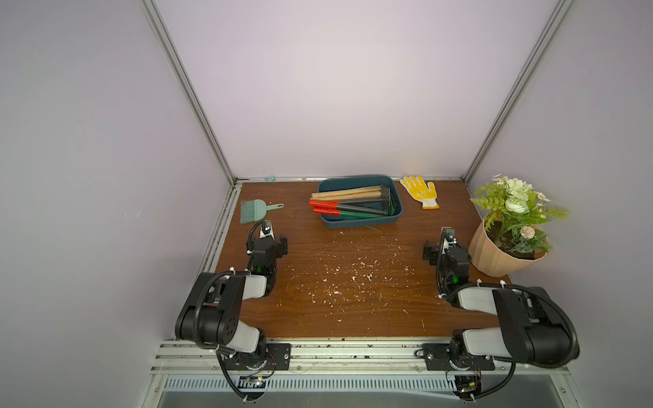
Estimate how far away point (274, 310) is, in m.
0.84
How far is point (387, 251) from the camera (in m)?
0.98
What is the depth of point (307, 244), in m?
1.01
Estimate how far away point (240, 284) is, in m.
0.49
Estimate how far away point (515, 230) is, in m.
0.82
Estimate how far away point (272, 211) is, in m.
1.12
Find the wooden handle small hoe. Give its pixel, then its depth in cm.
(384, 192), 113.5 cm
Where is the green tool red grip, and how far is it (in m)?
(321, 211), 0.995 m
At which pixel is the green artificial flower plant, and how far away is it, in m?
(516, 218), 0.744 m
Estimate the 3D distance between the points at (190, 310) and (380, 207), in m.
0.83
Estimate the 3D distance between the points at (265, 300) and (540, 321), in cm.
75.6
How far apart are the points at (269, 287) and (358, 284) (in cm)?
33.8
